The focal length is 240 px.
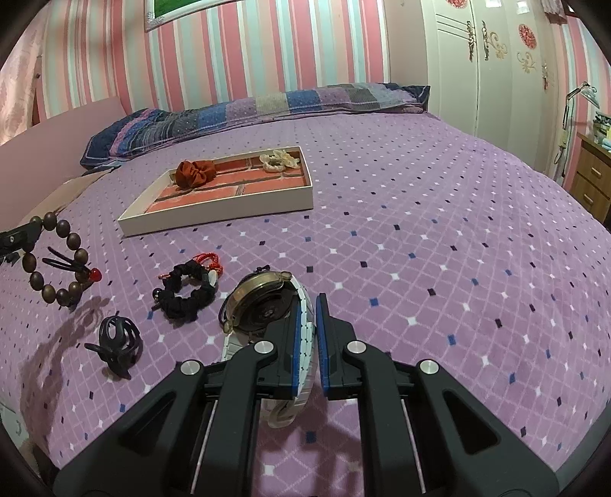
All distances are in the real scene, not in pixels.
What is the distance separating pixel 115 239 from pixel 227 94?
5.360 ft

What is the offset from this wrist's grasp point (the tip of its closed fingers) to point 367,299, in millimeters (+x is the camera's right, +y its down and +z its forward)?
(51, 10, 59)

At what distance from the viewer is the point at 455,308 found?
0.532 feet

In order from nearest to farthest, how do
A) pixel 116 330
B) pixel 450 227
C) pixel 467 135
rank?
pixel 116 330
pixel 450 227
pixel 467 135

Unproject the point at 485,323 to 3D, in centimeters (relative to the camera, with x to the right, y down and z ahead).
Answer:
(14.8, 6.5, 14.4)

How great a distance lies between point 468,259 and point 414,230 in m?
0.074

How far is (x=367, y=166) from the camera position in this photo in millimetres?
442

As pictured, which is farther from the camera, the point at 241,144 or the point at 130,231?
the point at 241,144

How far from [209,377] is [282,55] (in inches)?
74.89

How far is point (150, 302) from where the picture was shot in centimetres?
20.4

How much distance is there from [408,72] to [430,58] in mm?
283

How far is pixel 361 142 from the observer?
587 mm

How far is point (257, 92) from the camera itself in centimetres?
149.4

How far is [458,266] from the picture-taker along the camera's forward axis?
0.199 m

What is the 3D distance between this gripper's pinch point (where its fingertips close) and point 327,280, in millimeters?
86

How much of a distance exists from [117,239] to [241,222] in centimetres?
24.5

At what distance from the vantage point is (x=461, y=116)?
3.504ft

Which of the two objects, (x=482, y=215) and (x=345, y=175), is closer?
(x=482, y=215)

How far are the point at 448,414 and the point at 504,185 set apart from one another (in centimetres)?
49.7

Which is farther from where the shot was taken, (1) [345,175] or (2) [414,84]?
(2) [414,84]

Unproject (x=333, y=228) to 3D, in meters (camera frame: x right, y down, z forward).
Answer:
(0.035, -0.018, 0.281)

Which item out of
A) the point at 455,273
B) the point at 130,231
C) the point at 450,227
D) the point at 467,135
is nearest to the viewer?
the point at 455,273

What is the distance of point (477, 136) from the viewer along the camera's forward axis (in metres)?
1.133

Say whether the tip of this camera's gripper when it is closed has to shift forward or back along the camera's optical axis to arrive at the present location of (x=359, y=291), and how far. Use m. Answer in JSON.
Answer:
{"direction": "forward", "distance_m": 0.067}

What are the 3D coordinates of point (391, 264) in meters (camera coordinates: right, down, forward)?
(0.084, 0.020, 0.216)

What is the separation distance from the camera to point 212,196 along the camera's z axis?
1.313ft

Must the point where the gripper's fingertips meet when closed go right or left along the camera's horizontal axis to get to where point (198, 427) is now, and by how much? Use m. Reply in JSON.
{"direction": "left", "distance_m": 0.032}
